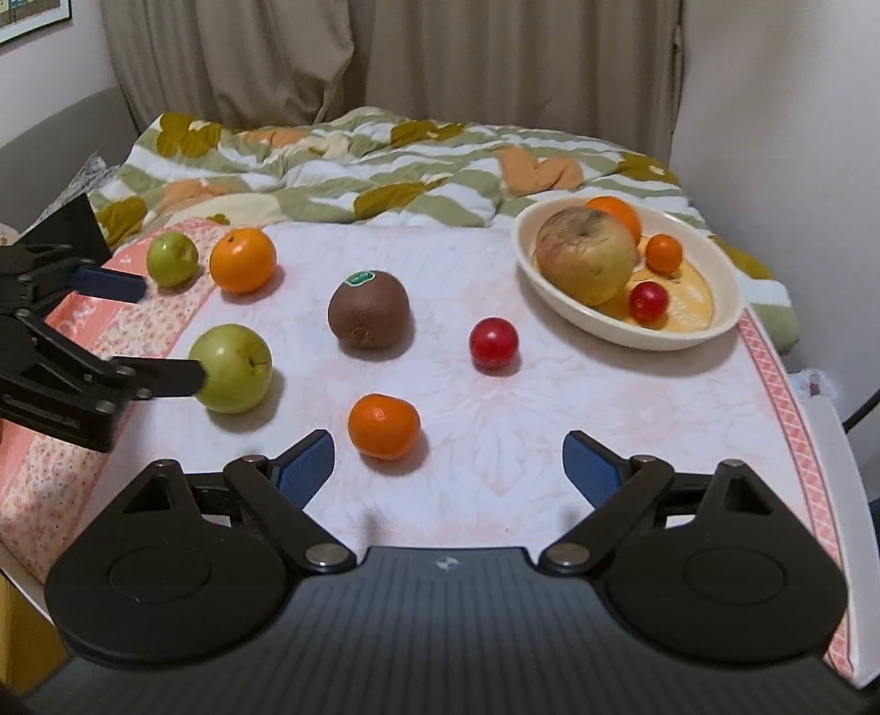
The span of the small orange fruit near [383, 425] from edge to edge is 0.04 m.
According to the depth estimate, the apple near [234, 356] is 0.21 m from the camera.
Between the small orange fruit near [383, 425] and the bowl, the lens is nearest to the small orange fruit.
